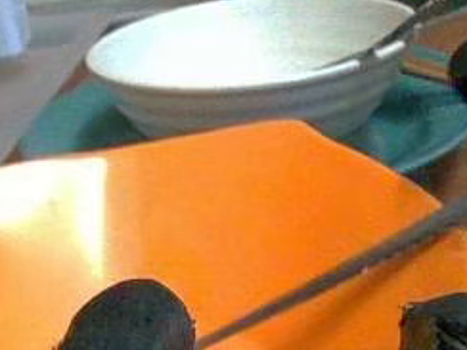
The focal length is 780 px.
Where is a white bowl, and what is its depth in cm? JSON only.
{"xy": [242, 58], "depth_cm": 44.4}
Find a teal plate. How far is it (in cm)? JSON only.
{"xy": [420, 123], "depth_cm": 39.0}
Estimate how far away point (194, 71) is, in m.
0.435
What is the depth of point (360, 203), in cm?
24.5
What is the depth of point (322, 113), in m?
0.329
